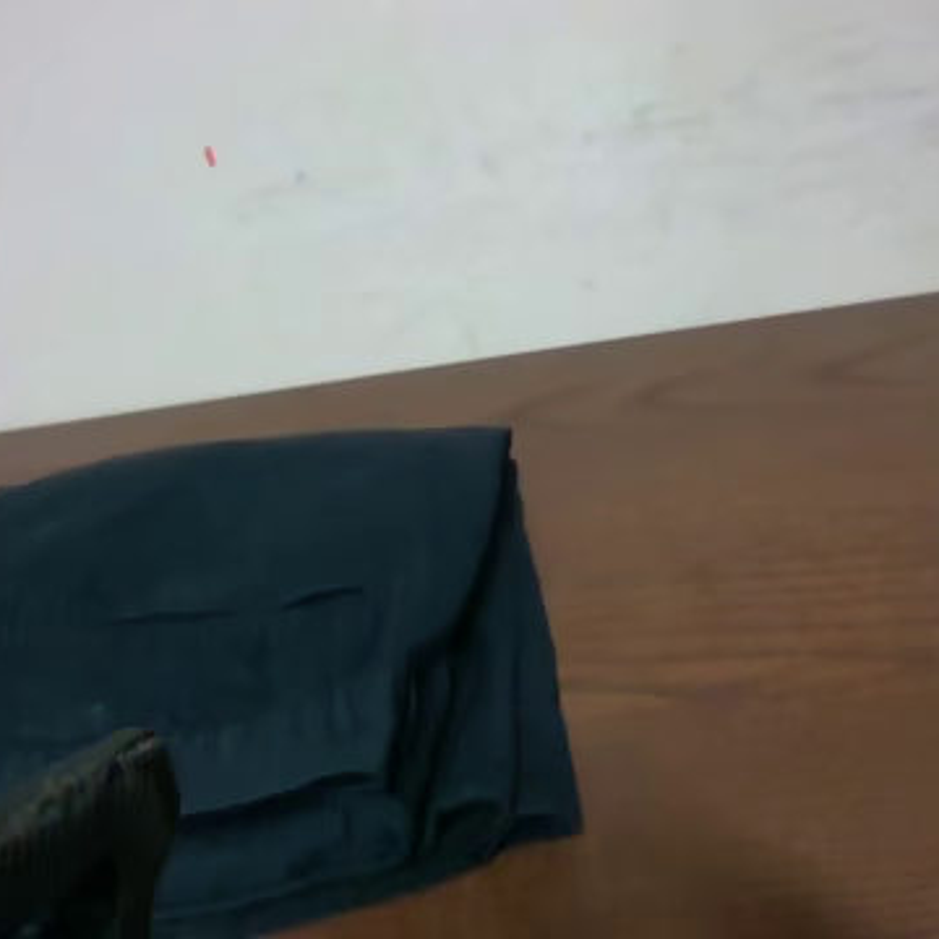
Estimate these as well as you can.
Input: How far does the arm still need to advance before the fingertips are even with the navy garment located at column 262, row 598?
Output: 193 mm.
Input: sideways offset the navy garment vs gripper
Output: Probably 119 mm to the left.
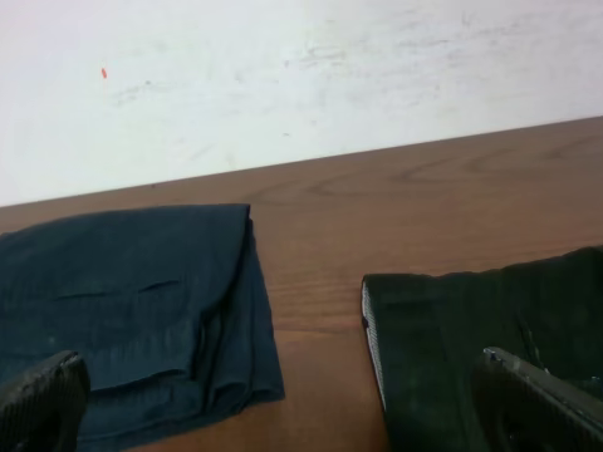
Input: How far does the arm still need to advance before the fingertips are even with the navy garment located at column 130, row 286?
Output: 194 mm.
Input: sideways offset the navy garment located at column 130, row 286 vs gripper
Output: Probably 119 mm to the left.
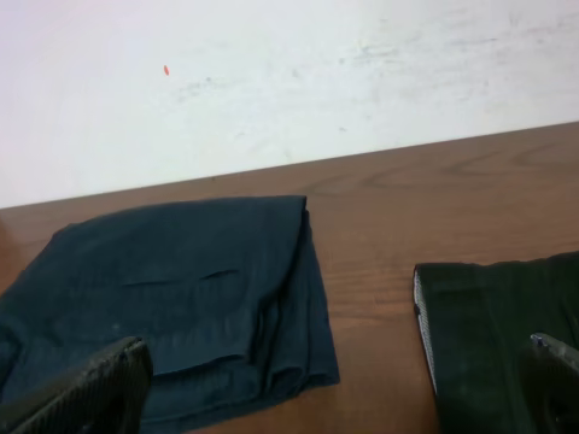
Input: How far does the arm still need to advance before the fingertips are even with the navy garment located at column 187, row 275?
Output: 194 mm.
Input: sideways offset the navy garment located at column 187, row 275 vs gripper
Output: Probably 122 mm to the left.
